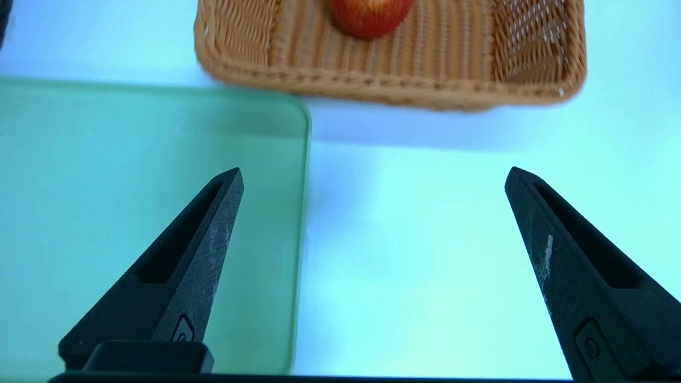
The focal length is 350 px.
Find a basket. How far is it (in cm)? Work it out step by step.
Position in the image: (393, 87)
Edges: (197, 55), (586, 55)
Size in pixels = 586 - 197 = 389 px
Actual size ≈ 29.2 cm
Distance = focal length · actual size / size in pixels = 350 · 29.2 / 389 = 26.3 cm
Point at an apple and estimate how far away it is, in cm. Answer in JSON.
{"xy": [372, 16], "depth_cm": 30.2}
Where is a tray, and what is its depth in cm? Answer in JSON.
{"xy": [132, 159], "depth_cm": 31.9}
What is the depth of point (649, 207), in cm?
32.7
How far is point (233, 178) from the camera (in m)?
0.11
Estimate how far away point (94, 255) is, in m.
0.30
